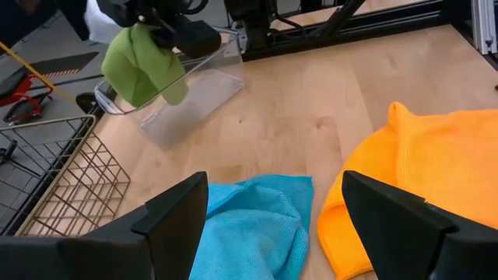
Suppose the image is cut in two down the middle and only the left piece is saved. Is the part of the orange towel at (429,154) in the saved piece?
no

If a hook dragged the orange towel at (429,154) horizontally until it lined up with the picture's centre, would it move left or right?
left

